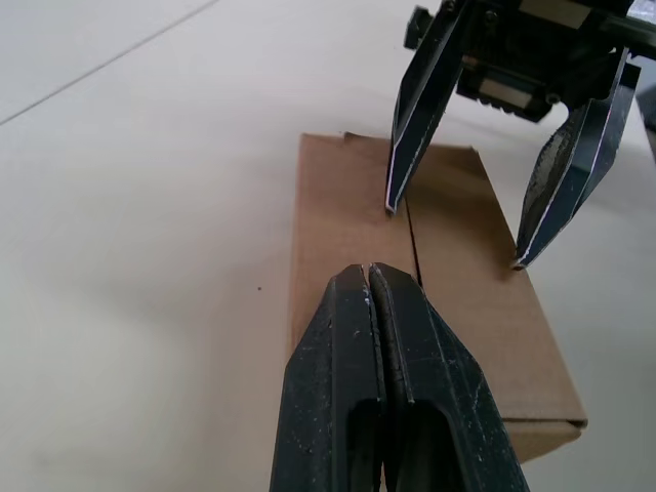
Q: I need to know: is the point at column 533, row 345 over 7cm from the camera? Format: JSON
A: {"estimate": true}
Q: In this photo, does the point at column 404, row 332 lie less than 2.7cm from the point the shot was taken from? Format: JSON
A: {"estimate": false}
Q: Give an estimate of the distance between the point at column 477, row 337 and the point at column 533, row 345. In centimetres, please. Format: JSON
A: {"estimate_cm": 1.5}
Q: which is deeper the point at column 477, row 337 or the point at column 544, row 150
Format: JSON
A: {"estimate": "point at column 544, row 150"}
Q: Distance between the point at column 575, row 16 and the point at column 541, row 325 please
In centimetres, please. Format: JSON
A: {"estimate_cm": 9.2}
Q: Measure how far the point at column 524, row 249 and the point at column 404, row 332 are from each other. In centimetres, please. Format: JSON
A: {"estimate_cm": 6.4}
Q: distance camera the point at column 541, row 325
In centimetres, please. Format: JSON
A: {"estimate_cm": 10.2}
